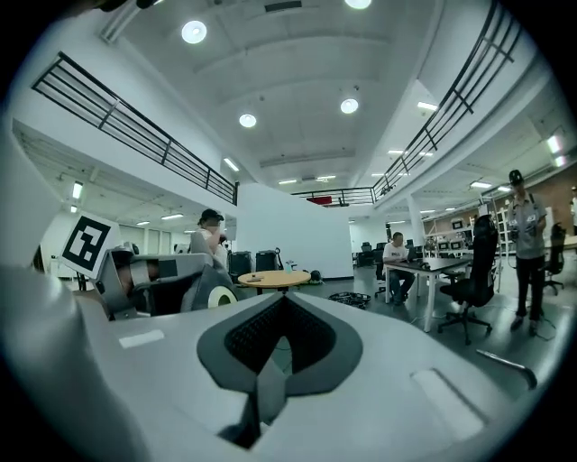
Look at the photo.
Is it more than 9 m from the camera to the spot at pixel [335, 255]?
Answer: no
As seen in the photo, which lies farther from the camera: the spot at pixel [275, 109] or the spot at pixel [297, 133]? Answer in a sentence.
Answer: For the spot at pixel [275, 109] versus the spot at pixel [297, 133], the deeper object is the spot at pixel [297, 133].
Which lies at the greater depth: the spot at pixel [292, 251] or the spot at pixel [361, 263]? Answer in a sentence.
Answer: From the camera's viewpoint, the farther of the spot at pixel [292, 251] and the spot at pixel [361, 263] is the spot at pixel [361, 263].
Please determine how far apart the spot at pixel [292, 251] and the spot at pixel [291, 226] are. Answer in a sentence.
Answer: The estimated distance from the spot at pixel [291, 226] to the spot at pixel [292, 251] is 0.7 m.
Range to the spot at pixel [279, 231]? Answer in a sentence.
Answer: Looking through the camera, the spot at pixel [279, 231] is about 4.2 m away.
